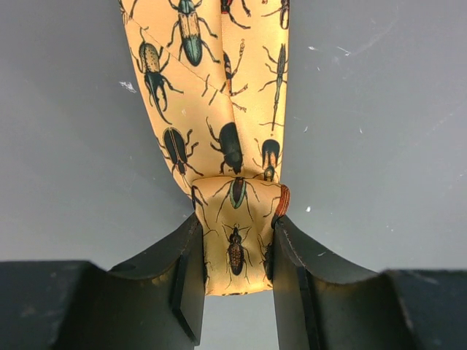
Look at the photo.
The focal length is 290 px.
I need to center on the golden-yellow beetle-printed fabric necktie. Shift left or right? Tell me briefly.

The answer is left.

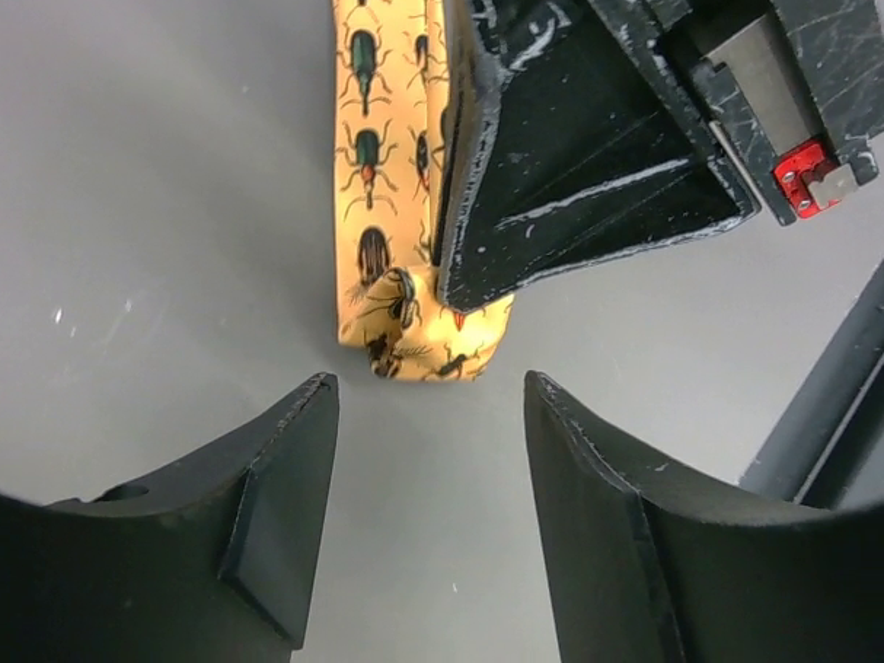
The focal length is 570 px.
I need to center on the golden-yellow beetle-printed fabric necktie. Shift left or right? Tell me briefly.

The answer is left.

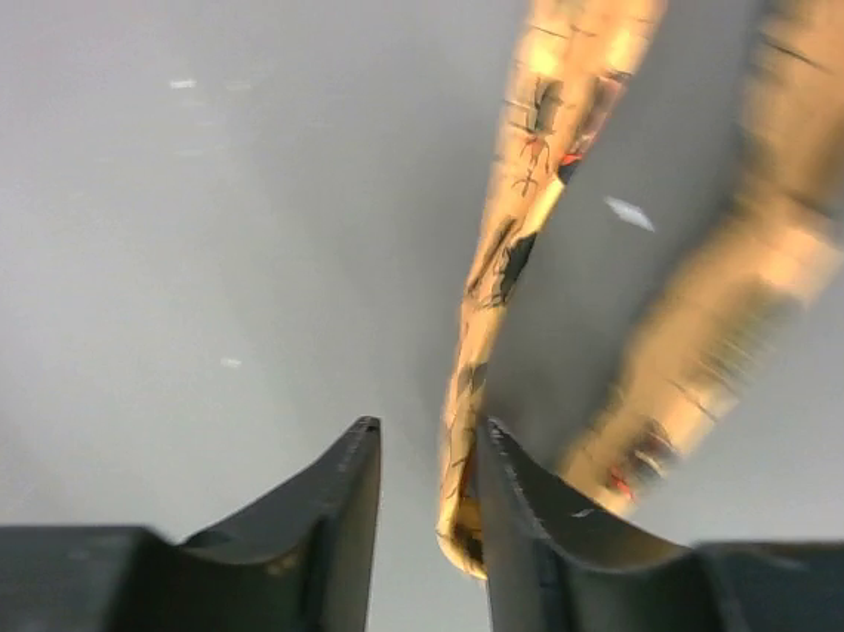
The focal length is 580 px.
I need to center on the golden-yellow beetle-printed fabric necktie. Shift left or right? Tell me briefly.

The answer is right.

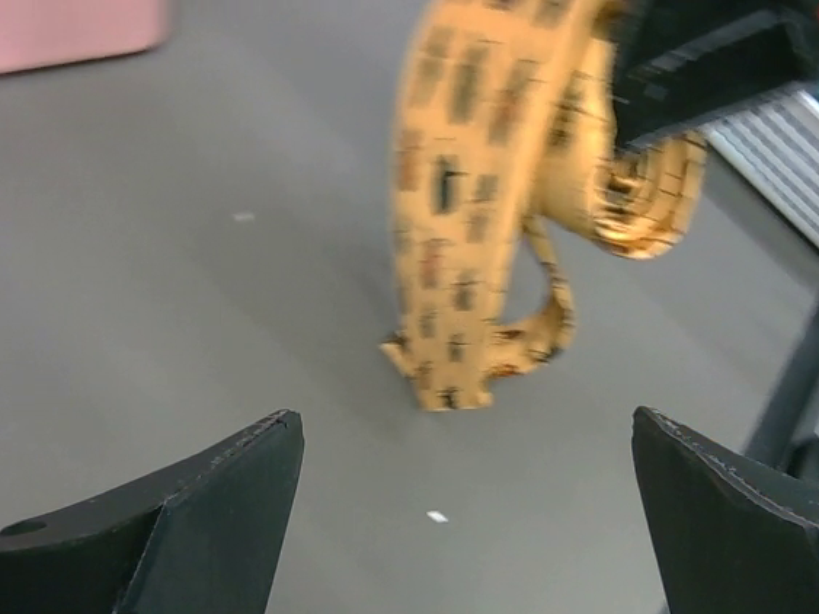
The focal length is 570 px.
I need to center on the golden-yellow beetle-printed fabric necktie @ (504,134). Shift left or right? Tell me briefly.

The answer is right.

